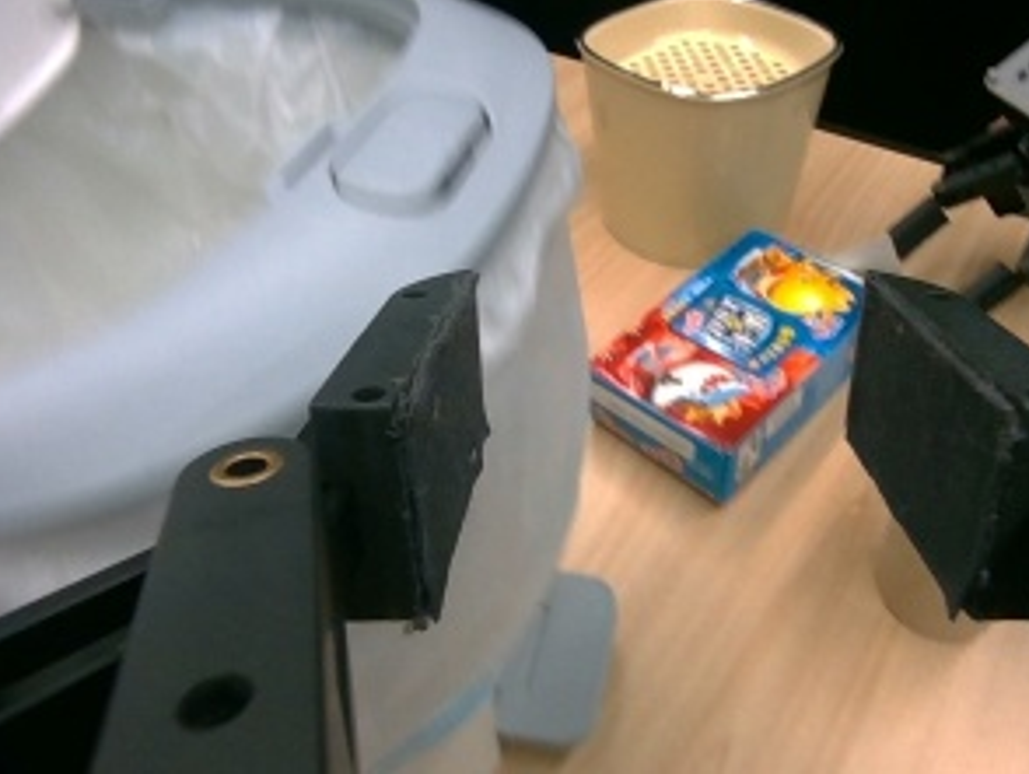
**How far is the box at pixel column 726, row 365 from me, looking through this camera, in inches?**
Somewhere near 15.4 in.

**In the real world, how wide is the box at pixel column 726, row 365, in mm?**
About 101 mm.

